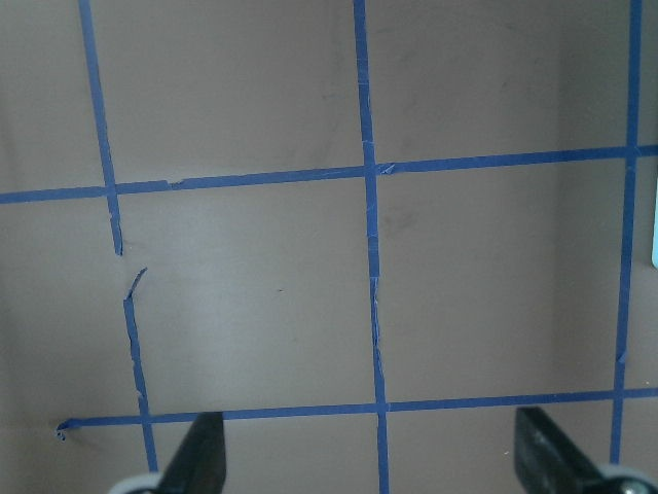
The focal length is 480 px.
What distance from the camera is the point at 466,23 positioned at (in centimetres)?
41.5

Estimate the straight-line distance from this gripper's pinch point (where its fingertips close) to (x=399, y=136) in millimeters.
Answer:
322

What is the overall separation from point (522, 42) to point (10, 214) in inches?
19.83

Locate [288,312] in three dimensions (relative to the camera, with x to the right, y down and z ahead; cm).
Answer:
(-4.7, 6.8, 47.3)

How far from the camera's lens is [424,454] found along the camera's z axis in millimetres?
501

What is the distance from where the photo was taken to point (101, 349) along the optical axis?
48.5 cm

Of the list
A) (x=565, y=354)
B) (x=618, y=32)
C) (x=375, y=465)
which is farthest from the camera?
(x=375, y=465)

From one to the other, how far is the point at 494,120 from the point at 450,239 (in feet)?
0.376

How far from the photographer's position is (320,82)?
428 mm

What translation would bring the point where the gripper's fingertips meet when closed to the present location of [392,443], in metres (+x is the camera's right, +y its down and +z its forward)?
(0.049, 0.149, 0.339)

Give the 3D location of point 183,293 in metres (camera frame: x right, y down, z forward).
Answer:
(-0.150, 0.050, 0.471)

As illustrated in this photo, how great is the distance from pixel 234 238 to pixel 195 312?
0.087 m

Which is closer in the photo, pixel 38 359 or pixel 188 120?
pixel 188 120

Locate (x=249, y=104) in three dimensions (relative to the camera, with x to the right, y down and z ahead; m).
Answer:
(-0.078, -0.127, 0.434)

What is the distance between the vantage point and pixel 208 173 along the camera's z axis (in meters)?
0.447

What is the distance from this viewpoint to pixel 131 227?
1.505 ft

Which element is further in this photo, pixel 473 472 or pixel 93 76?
pixel 473 472

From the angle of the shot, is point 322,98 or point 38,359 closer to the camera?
point 322,98

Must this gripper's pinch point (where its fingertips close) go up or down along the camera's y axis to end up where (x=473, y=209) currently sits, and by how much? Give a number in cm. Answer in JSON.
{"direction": "up", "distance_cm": 9.2}

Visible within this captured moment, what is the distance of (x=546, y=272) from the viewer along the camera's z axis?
0.458m

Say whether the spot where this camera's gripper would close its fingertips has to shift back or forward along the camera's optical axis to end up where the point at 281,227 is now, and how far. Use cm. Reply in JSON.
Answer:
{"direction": "forward", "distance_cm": 29.6}

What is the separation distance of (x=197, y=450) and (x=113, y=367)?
16.68 inches

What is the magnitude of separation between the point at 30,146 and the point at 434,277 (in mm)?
403

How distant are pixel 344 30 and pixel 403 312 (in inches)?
10.53

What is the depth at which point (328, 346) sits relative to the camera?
479 millimetres

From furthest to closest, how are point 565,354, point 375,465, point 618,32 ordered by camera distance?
point 375,465 > point 565,354 > point 618,32

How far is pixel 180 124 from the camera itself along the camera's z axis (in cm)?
43.8
